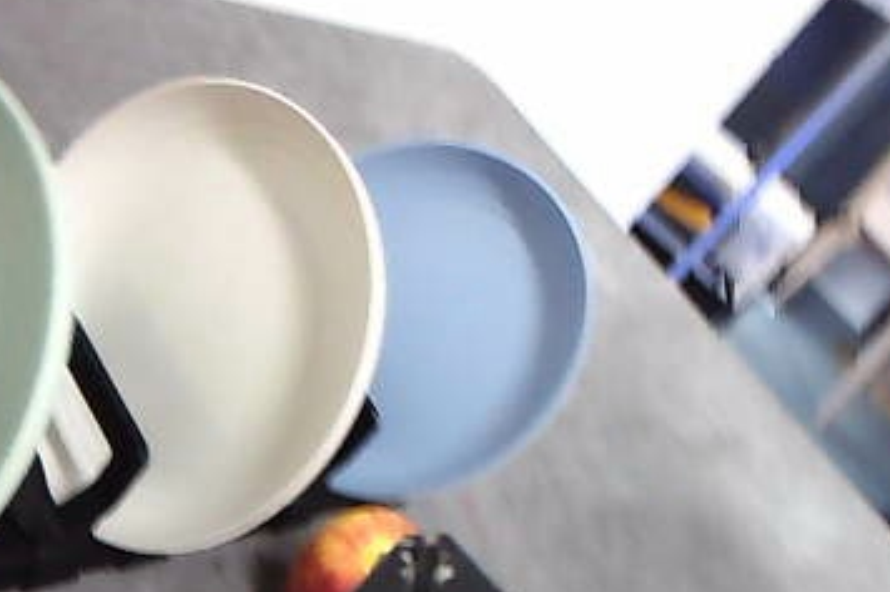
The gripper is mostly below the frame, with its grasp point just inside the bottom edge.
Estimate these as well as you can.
Measured along the approach axis, the fingertips are short of the apple at <359, 538> by 32.7 cm.
Seen from the wrist camera, the apple at <359, 538> is offset from the fingertips by 2.9 cm to the left.
